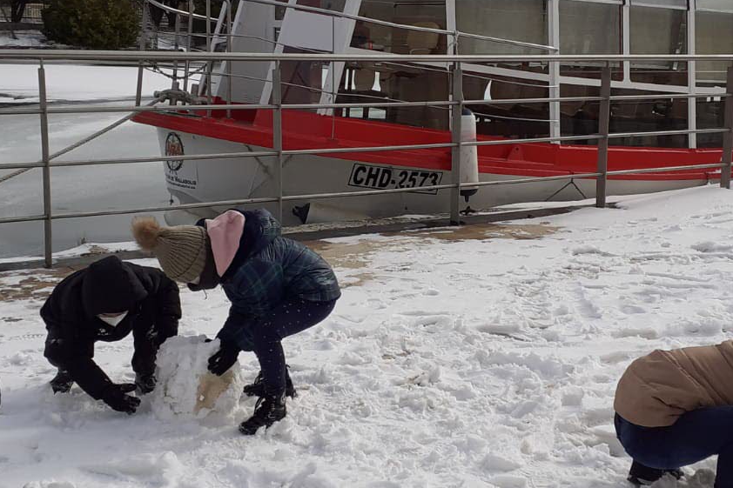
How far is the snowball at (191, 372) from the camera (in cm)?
378.9
